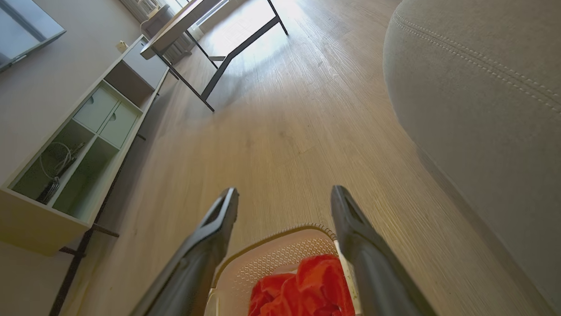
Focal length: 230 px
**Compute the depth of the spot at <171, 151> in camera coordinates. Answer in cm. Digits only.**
145.3

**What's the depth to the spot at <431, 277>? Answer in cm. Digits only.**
41.8

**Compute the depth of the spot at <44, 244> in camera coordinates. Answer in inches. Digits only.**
42.7

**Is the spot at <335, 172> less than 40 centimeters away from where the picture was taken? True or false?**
false

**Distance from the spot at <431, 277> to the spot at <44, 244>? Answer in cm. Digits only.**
158.5

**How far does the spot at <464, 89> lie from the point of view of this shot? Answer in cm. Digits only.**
23.7

